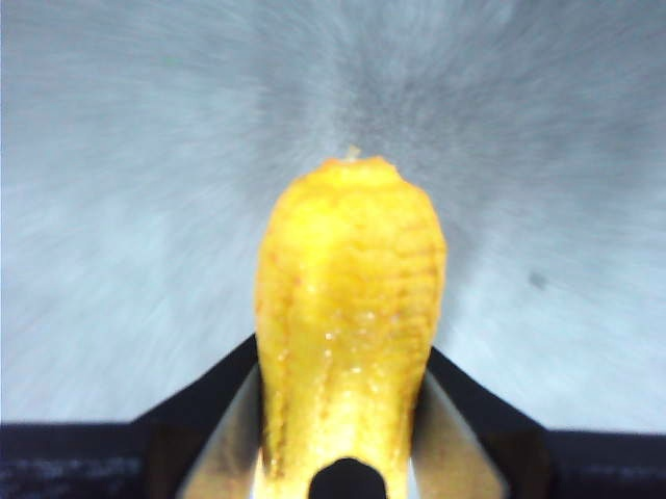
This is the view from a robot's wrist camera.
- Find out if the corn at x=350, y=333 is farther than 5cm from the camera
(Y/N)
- Y
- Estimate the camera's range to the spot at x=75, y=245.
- around 18.7cm
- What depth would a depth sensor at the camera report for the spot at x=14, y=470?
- around 5.3cm
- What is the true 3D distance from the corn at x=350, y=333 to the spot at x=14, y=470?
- around 5.3cm
